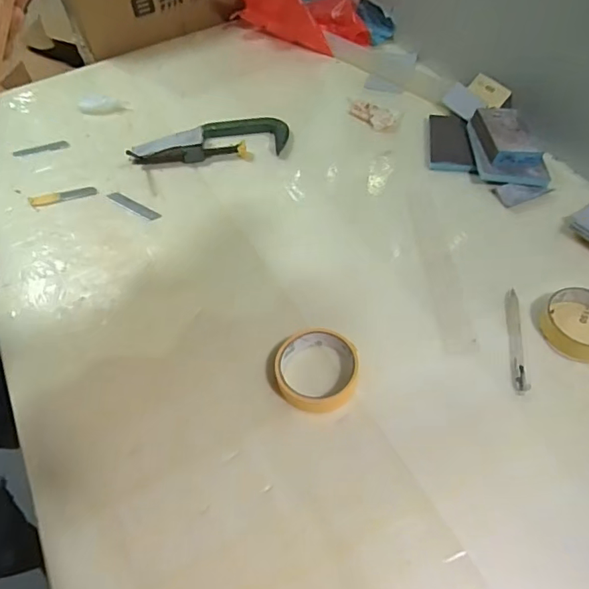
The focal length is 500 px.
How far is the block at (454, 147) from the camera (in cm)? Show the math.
Edges: (451, 114), (451, 171)
Physical size across the line of sight ≈ 8.7 cm
Size in pixels = 171 - 114 = 57 px
Distance from the camera = focal length * physical size / size in pixels = 500 * 8.7 / 57 = 76.3 cm
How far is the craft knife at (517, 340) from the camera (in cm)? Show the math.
Edges: (508, 290), (522, 393)
Physical size across the line of sight ≈ 11.6 cm
Size in pixels = sqrt((522 - 508)^2 + (393 - 290)^2) = 104 px
Distance from the camera = focal length * physical size / size in pixels = 500 * 11.6 / 104 = 55.8 cm
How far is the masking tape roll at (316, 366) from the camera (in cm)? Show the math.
Edges: (272, 369), (359, 369)
Physical size across the line of sight ≈ 9.3 cm
Size in pixels = 359 - 272 = 87 px
Distance from the camera = focal length * physical size / size in pixels = 500 * 9.3 / 87 = 53.4 cm
